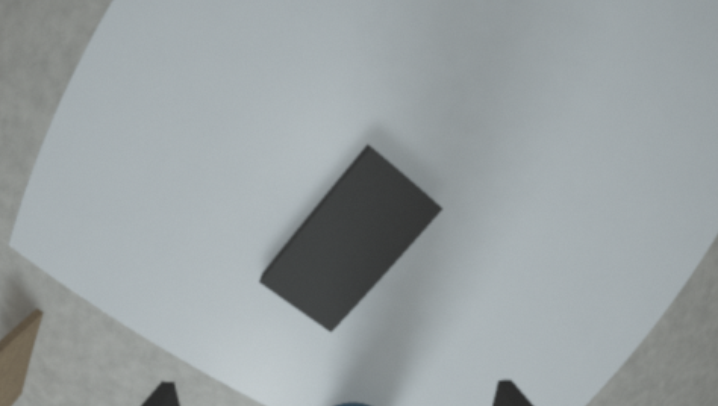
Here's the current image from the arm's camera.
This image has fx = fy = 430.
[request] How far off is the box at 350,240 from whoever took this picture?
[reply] ~15.5in
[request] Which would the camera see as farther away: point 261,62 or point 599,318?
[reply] Point 599,318
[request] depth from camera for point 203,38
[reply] ~14.3in
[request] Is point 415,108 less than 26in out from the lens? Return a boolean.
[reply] True
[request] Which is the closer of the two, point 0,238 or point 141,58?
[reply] Point 141,58
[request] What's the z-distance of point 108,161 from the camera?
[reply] ~14.9in
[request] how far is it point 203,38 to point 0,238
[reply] ~57.8in
